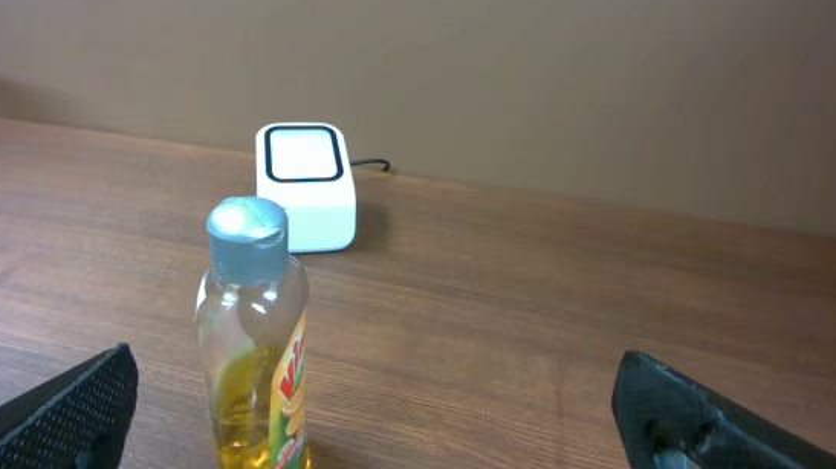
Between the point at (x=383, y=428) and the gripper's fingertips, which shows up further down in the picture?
the point at (x=383, y=428)
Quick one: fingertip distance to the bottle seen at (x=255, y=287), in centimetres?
roughly 11.0 centimeters
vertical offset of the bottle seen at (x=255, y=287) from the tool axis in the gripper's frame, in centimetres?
down 4.4 centimeters
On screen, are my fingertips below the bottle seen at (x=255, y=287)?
yes
